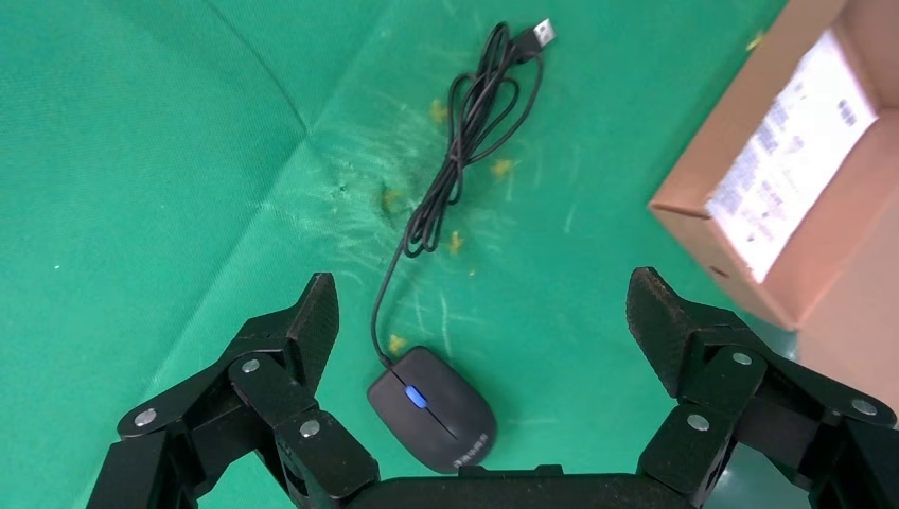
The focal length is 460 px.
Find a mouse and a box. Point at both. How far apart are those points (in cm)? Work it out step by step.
Mouse: at (428, 405), depth: about 30.9 cm
Box: at (775, 202), depth: about 41.7 cm
Offset across the image: about 34.4 cm
Depth offset = 41.7 - 30.9 = 10.8 cm
Distance = sqrt(offset across the image^2 + depth offset^2) = sqrt(34.4^2 + 10.8^2) = 36.1 cm
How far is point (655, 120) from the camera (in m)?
0.340
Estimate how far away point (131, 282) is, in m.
0.229
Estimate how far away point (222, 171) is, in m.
0.232
